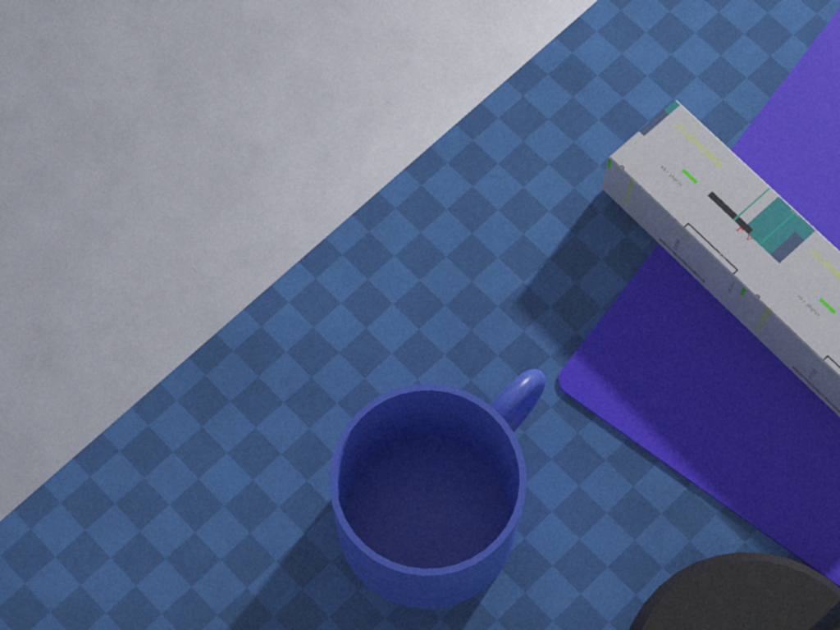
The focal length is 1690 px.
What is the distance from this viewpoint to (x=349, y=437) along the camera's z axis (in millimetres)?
757

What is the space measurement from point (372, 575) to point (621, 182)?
0.781 ft

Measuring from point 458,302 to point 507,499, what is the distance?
0.107 m

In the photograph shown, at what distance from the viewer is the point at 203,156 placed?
1873 mm

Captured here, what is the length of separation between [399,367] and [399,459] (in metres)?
0.049

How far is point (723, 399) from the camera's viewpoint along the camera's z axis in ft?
2.754

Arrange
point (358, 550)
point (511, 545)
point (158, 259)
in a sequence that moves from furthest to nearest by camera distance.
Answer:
point (158, 259)
point (511, 545)
point (358, 550)

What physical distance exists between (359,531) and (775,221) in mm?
255

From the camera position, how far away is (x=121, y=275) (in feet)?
5.983

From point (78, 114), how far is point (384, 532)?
46.62 inches

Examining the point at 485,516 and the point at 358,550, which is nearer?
the point at 358,550

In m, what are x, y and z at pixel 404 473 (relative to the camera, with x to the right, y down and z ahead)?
(-0.007, 0.078, 0.824)

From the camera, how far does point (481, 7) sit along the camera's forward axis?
1939 millimetres

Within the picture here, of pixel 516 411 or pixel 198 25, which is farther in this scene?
pixel 198 25

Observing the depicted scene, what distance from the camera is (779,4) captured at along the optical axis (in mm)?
919

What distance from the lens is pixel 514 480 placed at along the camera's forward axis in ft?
2.541

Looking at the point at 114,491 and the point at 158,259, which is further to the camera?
the point at 158,259

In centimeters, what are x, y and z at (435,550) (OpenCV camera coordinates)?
(0.8, 11.3, 81.1)

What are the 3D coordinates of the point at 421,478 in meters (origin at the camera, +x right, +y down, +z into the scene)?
(0.001, 0.080, 0.823)

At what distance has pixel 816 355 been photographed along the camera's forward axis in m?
0.808

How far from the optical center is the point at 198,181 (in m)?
1.862

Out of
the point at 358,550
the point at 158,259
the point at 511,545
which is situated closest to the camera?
the point at 358,550

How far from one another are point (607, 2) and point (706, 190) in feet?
0.467
